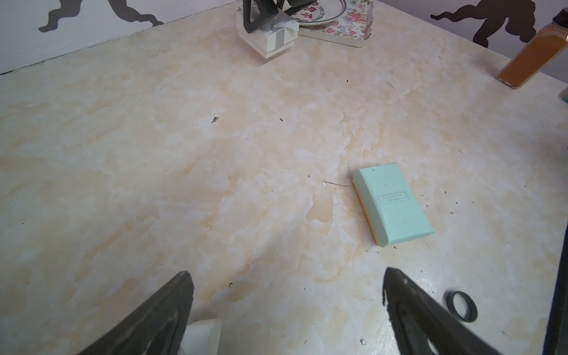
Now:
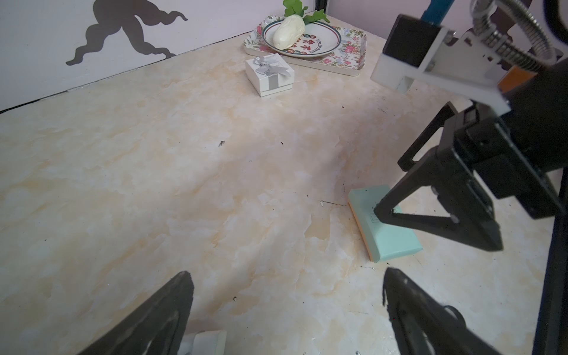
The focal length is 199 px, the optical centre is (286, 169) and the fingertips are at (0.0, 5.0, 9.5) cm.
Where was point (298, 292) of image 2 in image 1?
[299, 277]
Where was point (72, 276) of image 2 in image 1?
[53, 262]
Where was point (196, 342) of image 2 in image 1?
[189, 332]
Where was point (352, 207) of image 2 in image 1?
[358, 188]
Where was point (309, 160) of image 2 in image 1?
[310, 137]
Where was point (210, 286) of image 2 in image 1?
[204, 272]
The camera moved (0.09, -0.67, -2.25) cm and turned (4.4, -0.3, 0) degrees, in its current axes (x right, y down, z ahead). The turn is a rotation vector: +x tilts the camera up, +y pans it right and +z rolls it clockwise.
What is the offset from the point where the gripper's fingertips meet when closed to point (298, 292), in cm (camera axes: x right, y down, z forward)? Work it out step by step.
Match in image 1: (299, 277)
Lens distortion: small
Without the rotation = (299, 277) rotated by (-4.4, 0.3, 0) degrees = (301, 298)
Shift in y = 298 - 292 = 6 px, too small to triangulate
Depth ~ 20.8 cm
Right of the camera ~ 1.3 cm
Down from the camera ~ 12.0 cm
From the fingertips = (right, down, depth) - fingertips = (1.3, 12.0, 20.8) - (0.0, 5.0, 9.5) = (1.3, 7.0, 11.3) cm
If I closed now, would that point be between the fingertips? no
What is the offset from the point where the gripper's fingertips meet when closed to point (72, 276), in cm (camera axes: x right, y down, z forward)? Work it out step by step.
Match in image 1: (53, 262)
Lens distortion: small
Without the rotation = (53, 262) rotated by (-4.4, 0.3, 0) degrees = (46, 281)
Shift in x = 46 - 72 = -26 px
Pixels from centre = 46 - 286 = -240 px
Depth = (focal length * move right - pixels from centre * move ahead) / shift = (199 * 0.09 - (-240) * (-2.25)) / (-26) = (17.91 - 540) / (-26) = -522.09 / (-26) = 20.1 cm
Right of the camera ~ -21.7 cm
Down from the camera ~ 10.2 cm
From the fingertips = (right, down, depth) - fingertips = (-21.7, 10.2, 20.1) - (0.0, 5.0, 9.5) = (-21.7, 5.2, 10.6) cm
If I closed now, would that point be between the fingertips? no
